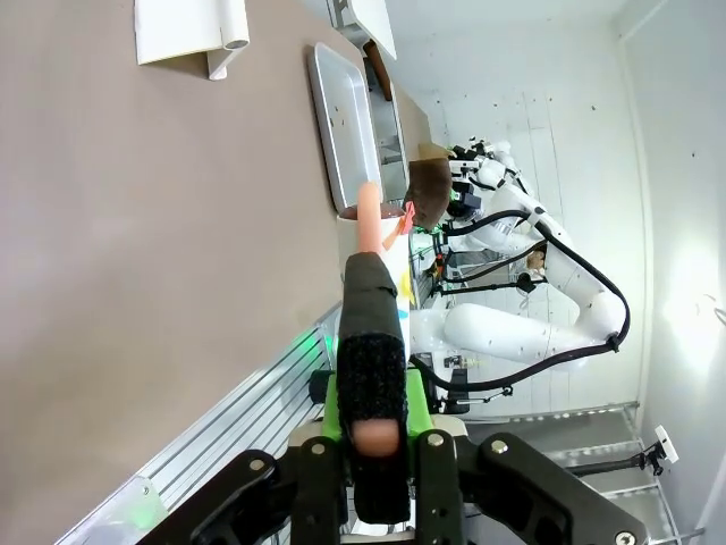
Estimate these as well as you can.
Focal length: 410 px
Q: Tell me how far into the scene the spot at <580, 84> sits, measured from the camera.
A: 3418 millimetres
Q: Tell me how far into the scene the spot at <255, 360> sits, measured from the camera.
A: 483 millimetres
Q: Tell me how far into the scene the spot at <160, 45> sits, measured from the camera.
A: 306 millimetres
Q: Tell me how far into the scene the spot at <492, 109> sits, measured from the camera.
A: 3734 millimetres
Q: Tell me how far into the scene the spot at <607, 243> sits, measured from the camera.
A: 3712 millimetres
Q: Tell me how far into the scene the spot at <347, 94> sits, measured from the camera.
A: 899 millimetres
Q: Please report the distance between the lens and the spot at <377, 380>.
A: 109 millimetres
